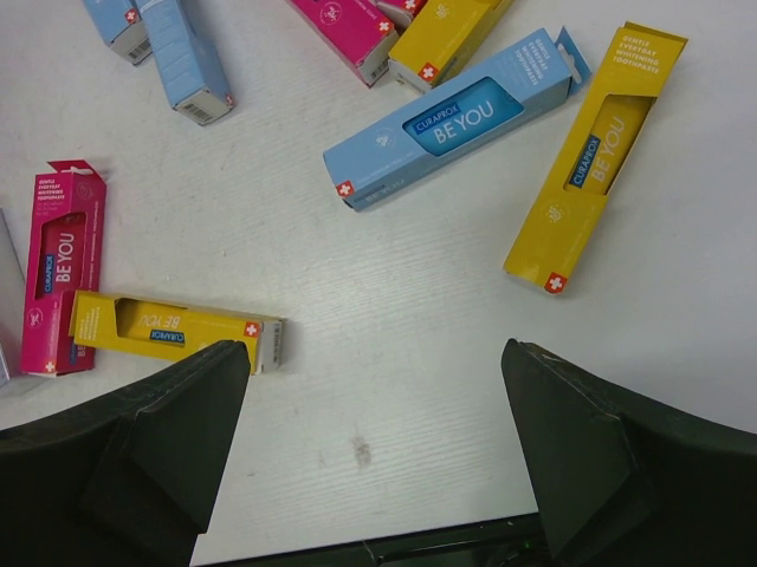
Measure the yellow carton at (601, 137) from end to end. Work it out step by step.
True span ≈ 15.7 cm
Endpoints: (530, 282), (654, 31)
Span in the image = √((654 - 530)² + (282 - 31)²) = 280 px
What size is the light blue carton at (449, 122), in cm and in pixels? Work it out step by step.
True span ≈ 16.9 cm
Endpoints: (336, 186), (579, 51)
Span in the image = √((579 - 336)² + (186 - 51)²) = 278 px
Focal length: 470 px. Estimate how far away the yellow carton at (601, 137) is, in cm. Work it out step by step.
Distance = focal length × true span / span in the image = 470 × 15.7 / 280 = 26.4 cm
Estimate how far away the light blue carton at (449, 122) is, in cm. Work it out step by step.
Distance = focal length × true span / span in the image = 470 × 16.9 / 278 = 28.6 cm
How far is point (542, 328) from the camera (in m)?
0.292
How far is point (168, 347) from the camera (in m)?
0.326
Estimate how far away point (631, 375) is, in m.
0.276
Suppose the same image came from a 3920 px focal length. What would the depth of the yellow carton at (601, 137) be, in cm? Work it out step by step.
Distance = focal length × true span / span in the image = 3920 × 15.7 / 280 = 219.8 cm
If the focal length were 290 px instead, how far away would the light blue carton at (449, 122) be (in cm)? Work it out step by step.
Distance = focal length × true span / span in the image = 290 × 16.9 / 278 = 17.6 cm
